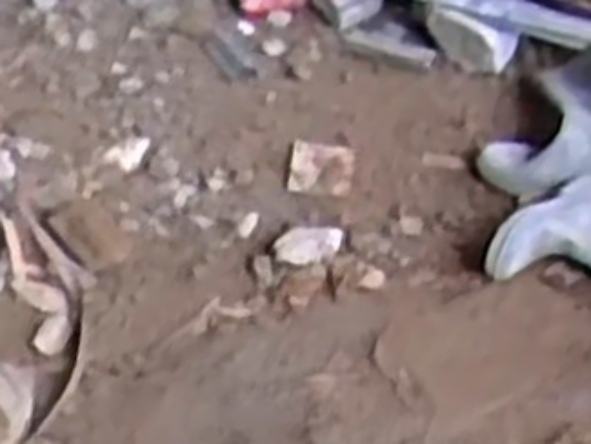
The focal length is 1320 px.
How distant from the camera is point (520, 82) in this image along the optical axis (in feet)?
7.29

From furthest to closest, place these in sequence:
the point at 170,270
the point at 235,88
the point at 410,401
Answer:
the point at 235,88 > the point at 170,270 > the point at 410,401

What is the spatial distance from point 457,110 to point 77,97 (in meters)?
0.64

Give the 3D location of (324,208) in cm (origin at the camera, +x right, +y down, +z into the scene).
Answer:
(4.4, -2.1, 201.6)

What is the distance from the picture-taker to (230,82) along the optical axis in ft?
7.35

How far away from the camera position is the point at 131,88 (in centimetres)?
224.9

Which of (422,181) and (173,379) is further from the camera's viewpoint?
(422,181)

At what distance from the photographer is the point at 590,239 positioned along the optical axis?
1.89 metres

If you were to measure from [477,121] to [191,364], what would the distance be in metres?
0.69

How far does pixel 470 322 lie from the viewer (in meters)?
1.86

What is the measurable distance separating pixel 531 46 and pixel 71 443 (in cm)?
103.1

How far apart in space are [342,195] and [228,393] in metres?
0.41

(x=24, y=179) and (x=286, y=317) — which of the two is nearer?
(x=286, y=317)

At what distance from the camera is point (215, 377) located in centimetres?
179.5

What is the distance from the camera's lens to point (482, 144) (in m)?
2.15

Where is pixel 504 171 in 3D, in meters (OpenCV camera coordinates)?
(0.326, -0.078, 2.065)

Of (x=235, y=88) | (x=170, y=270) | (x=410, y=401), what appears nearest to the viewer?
(x=410, y=401)

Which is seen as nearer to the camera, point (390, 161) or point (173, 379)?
point (173, 379)

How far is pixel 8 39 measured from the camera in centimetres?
239.3

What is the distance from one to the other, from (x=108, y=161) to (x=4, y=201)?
180mm

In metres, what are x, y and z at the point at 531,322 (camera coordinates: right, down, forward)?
(0.333, 0.142, 1.856)

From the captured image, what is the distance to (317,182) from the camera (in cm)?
206.1

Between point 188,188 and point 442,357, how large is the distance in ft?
1.64
